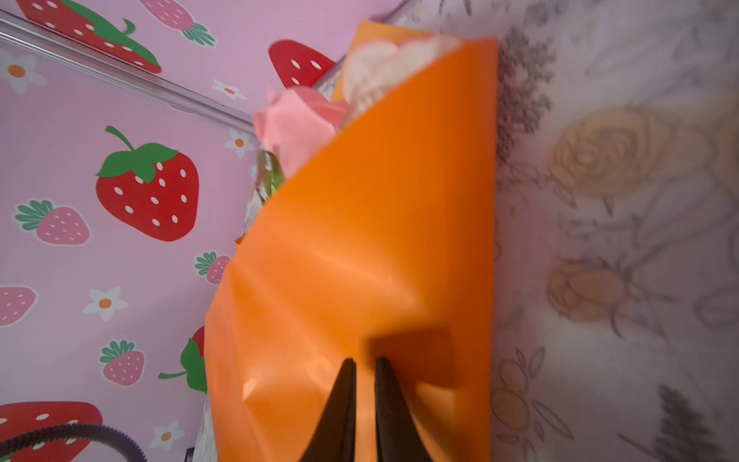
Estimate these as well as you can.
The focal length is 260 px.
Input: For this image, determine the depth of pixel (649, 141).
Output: 0.073 m
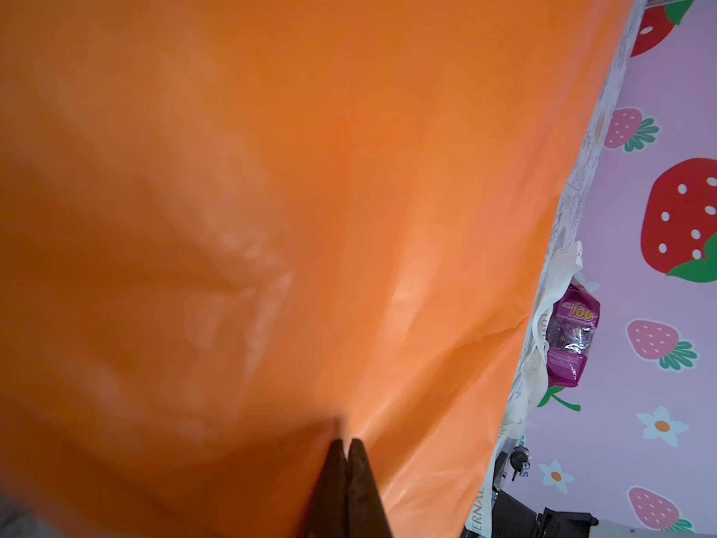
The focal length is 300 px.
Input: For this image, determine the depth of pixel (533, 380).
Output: 0.437 m
